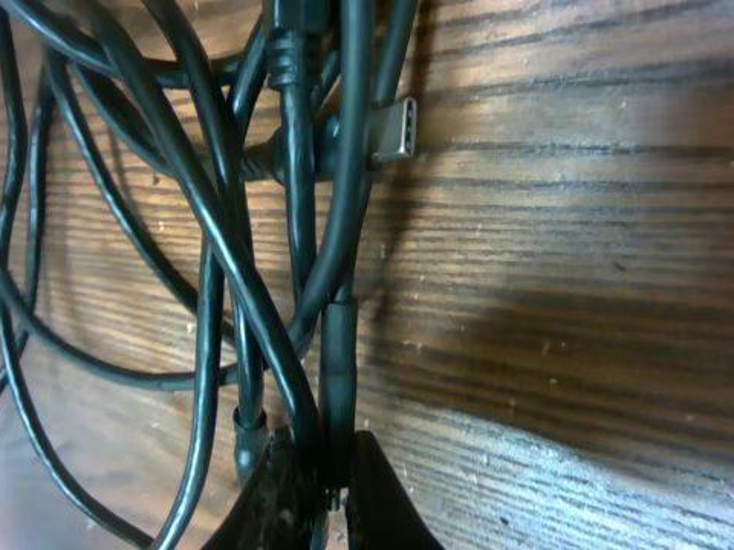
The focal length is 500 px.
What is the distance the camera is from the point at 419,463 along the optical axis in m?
0.112

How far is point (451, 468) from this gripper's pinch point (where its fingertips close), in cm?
2.8

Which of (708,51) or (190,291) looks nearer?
(708,51)

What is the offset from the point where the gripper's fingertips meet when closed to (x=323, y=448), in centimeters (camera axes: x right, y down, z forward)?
(-0.3, -0.3, -0.5)

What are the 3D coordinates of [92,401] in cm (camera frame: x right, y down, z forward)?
(-11.0, 5.0, 19.2)

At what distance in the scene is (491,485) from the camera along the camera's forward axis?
104mm

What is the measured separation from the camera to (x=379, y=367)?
0.363 feet

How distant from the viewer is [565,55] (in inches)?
2.97

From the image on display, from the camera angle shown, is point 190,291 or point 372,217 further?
point 190,291

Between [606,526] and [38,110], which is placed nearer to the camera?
[606,526]

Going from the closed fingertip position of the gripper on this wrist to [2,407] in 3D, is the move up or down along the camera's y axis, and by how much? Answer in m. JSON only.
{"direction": "down", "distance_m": 0.035}

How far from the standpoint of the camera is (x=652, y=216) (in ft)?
0.248

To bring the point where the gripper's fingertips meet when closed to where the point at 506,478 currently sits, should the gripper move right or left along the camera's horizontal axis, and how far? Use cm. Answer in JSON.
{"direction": "right", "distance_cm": 3.3}

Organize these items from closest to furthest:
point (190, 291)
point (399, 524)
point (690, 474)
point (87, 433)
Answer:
point (399, 524)
point (690, 474)
point (190, 291)
point (87, 433)

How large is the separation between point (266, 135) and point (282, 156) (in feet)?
0.049

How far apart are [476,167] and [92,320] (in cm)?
15.1

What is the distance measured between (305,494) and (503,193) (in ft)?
0.188

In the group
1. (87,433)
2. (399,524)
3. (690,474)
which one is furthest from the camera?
(87,433)

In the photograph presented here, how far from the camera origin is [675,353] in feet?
0.260

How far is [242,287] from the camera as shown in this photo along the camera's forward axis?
8.6cm

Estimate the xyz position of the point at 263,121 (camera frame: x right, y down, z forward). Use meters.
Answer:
(-0.023, -0.034, 0.109)

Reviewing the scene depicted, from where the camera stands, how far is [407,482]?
11.6cm

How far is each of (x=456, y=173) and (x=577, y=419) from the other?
49 millimetres

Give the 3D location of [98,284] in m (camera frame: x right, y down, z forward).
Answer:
(-0.092, 0.003, 0.166)

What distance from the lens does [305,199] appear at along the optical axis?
9.0 cm

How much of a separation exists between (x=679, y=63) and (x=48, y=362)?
23.6 cm

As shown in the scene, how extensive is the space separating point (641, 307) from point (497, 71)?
44 millimetres
